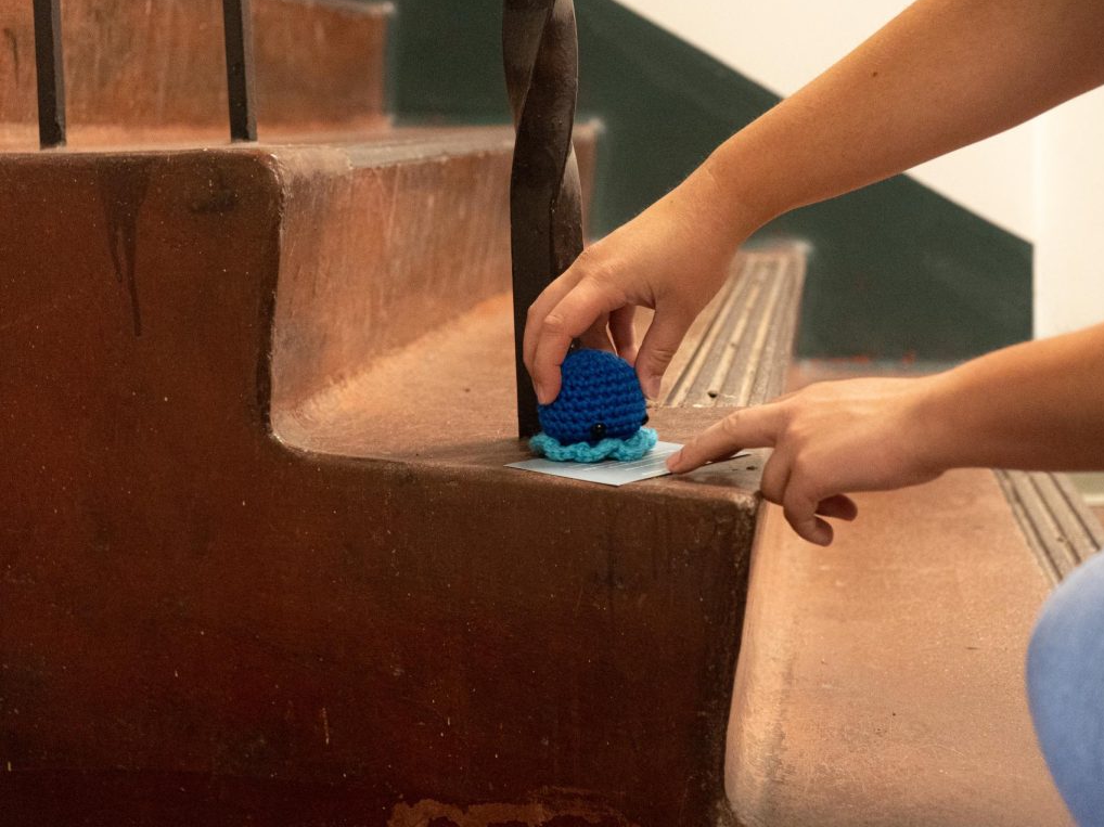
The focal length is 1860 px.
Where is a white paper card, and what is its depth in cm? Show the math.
Position in the image: (606, 467)
Edge pixels: (509, 467), (681, 448)
Apparent size = √((681 - 509)² + (467 - 448)²) = 173 px
Physical size ≈ 10.5 cm
Depth = focal length · physical size / apparent size = 1860 · 10.5 / 173 = 112.9 cm
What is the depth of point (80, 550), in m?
1.189
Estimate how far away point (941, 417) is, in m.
0.976
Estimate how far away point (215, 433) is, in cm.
115.9
